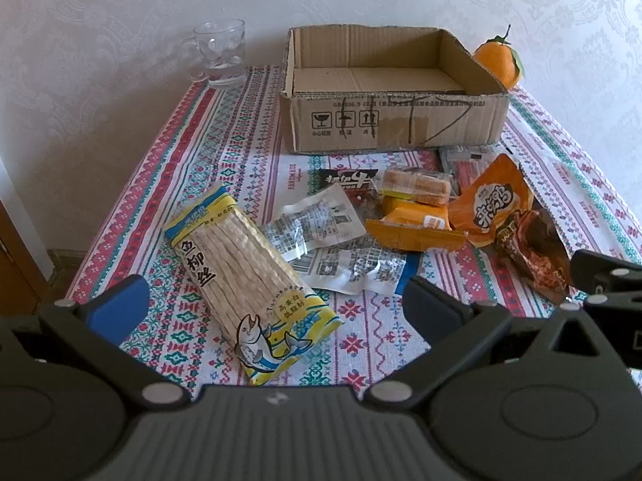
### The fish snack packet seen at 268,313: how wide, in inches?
2.5

